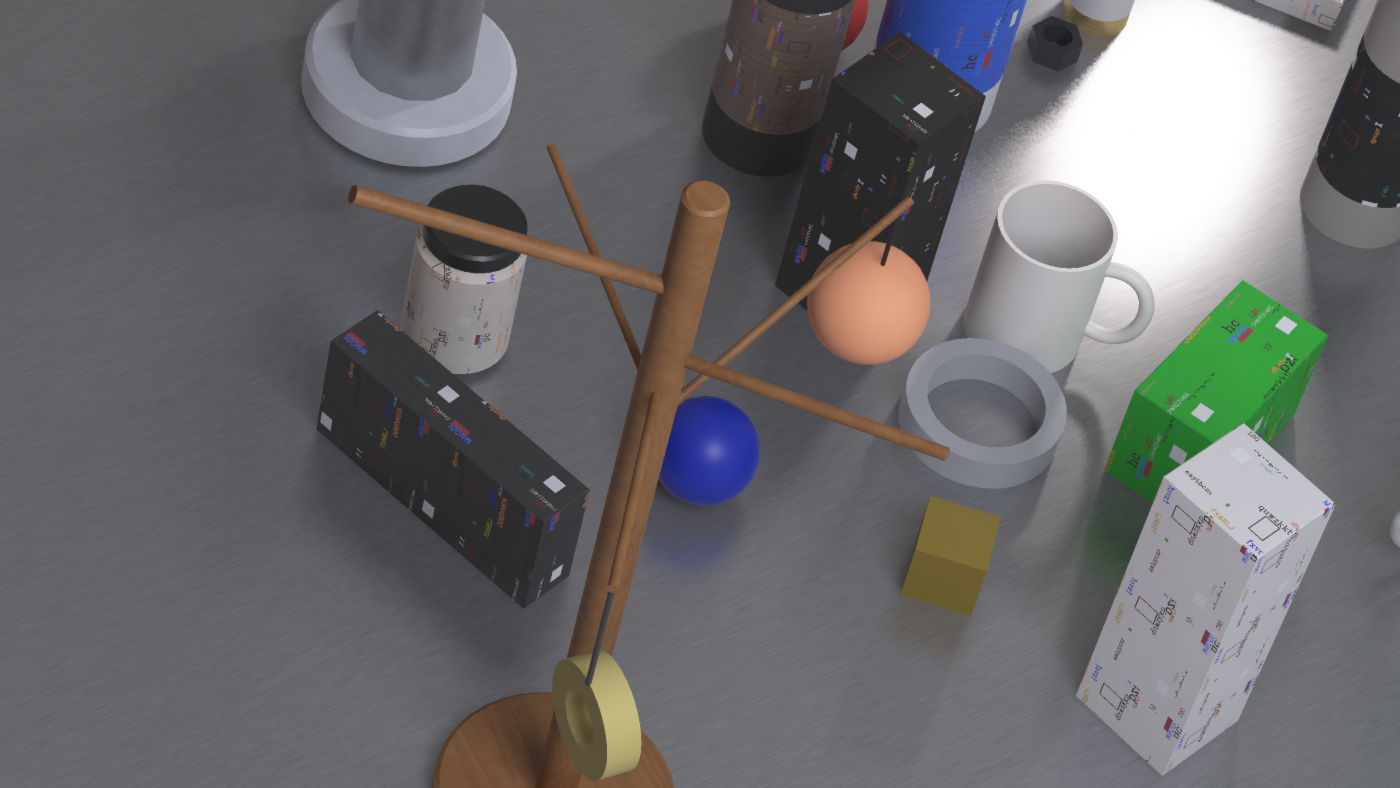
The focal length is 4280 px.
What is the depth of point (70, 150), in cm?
271.1
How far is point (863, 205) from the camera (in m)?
2.638
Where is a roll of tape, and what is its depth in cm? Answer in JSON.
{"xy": [596, 716], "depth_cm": 212.8}
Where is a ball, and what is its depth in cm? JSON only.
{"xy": [709, 451], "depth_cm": 256.3}
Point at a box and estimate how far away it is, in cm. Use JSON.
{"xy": [1203, 597], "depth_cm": 243.1}
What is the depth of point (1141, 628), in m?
2.487
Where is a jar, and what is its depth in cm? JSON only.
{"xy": [465, 283], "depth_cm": 257.5}
